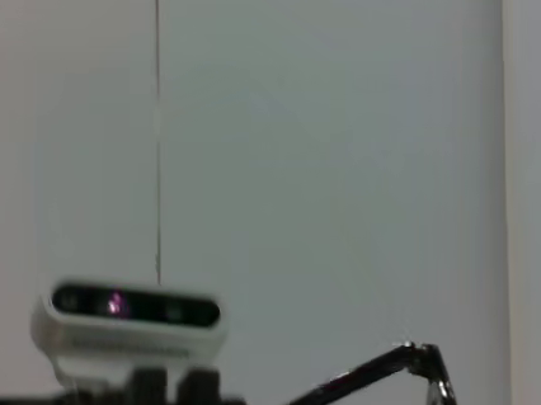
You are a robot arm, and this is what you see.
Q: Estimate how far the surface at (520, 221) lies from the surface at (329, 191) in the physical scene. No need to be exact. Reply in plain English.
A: In the real scene, the surface at (329, 191) and the surface at (520, 221) are separated by 7 inches, point to point.
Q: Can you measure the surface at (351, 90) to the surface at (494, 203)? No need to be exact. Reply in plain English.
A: The distance of the surface at (351, 90) from the surface at (494, 203) is about 7 inches.
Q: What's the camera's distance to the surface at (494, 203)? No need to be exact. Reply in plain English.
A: Seen from the camera, the surface at (494, 203) lies at a depth of 31 inches.
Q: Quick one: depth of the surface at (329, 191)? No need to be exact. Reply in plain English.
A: Along the camera's viewing axis, the surface at (329, 191) is 31 inches out.
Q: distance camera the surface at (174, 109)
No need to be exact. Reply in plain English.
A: The camera is separated from the surface at (174, 109) by 29 inches.
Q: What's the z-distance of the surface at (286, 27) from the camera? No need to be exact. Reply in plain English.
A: Judging by eye, the surface at (286, 27) is 31 inches from the camera.
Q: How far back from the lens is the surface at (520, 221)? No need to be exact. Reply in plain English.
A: Seen from the camera, the surface at (520, 221) lies at a depth of 30 inches.
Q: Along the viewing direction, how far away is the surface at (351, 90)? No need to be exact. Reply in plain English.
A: In this image, the depth of the surface at (351, 90) is roughly 31 inches.
